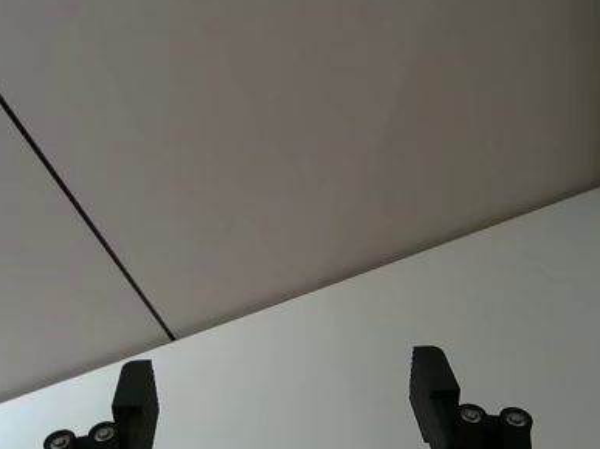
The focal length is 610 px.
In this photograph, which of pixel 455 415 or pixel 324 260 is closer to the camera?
pixel 455 415

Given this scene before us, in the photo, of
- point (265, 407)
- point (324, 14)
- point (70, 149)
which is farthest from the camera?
point (265, 407)

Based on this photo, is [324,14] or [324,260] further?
[324,260]

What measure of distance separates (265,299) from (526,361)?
23.7 cm

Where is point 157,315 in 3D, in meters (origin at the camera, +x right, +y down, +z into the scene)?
(-0.136, 0.086, 0.577)

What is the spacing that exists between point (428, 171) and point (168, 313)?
10.74 inches

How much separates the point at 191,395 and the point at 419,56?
0.339 m

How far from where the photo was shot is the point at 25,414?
0.584 metres

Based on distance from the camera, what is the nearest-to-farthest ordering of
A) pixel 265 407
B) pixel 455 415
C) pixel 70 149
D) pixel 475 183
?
1. pixel 455 415
2. pixel 70 149
3. pixel 265 407
4. pixel 475 183

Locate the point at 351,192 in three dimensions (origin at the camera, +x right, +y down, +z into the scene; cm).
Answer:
(4.3, -2.7, 52.3)

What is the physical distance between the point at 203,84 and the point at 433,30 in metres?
0.172

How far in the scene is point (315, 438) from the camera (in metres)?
0.462

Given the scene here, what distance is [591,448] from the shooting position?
394 millimetres

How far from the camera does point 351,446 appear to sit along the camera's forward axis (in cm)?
44.9

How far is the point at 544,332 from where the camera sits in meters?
0.465

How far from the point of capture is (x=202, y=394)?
53.0 centimetres

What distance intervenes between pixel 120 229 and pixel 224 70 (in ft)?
0.551

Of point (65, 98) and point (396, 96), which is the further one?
point (396, 96)

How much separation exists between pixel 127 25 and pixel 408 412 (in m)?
0.342

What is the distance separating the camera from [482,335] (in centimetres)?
48.1

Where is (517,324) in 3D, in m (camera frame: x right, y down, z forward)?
(0.166, 0.077, 0.479)

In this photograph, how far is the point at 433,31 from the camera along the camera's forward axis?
0.447 m

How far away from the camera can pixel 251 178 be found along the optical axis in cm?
50.1
